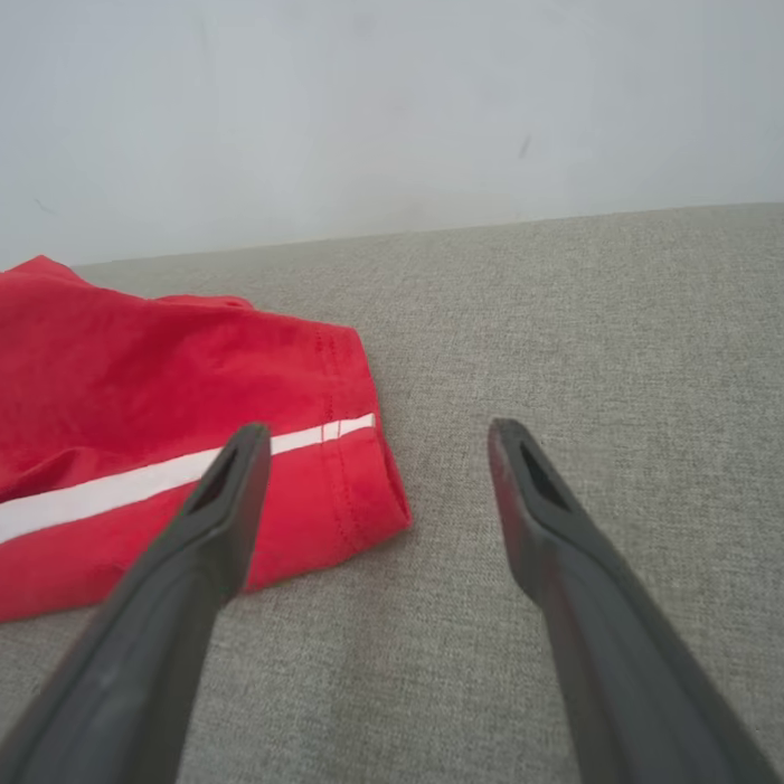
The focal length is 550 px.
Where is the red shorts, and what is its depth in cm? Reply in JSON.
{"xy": [18, 393], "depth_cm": 19.6}
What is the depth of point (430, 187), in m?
0.489
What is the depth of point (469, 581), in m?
0.149
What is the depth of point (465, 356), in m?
0.220
